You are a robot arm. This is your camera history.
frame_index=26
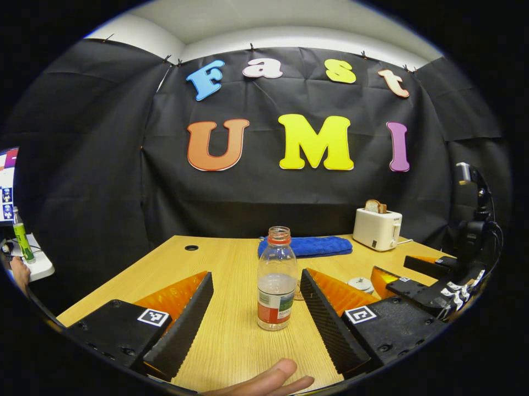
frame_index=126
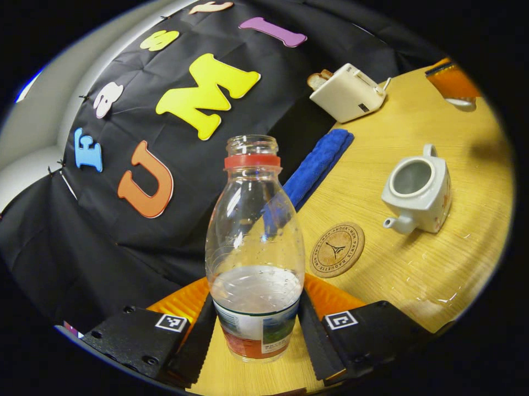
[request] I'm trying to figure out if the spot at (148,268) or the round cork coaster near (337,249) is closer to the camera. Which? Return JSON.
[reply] {"answer": "round cork coaster near (337,249)"}
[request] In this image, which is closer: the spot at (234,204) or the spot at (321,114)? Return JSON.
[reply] {"answer": "spot at (234,204)"}
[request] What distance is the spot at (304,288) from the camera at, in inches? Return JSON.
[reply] {"answer_in": 4.1}
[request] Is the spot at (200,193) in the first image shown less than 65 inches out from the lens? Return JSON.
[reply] {"answer": true}
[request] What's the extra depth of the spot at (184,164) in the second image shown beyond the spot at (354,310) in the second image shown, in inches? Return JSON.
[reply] {"answer_in": 19.3}
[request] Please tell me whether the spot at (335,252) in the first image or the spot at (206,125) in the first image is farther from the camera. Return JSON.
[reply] {"answer": "spot at (206,125) in the first image"}
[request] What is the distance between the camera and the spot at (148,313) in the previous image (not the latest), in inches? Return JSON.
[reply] {"answer_in": 2.3}
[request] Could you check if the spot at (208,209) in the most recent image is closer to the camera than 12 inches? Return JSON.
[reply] {"answer": false}
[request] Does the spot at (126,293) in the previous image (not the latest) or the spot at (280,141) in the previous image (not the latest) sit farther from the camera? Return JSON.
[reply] {"answer": "spot at (280,141) in the previous image (not the latest)"}
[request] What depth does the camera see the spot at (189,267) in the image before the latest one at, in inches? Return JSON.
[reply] {"answer_in": 16.8}
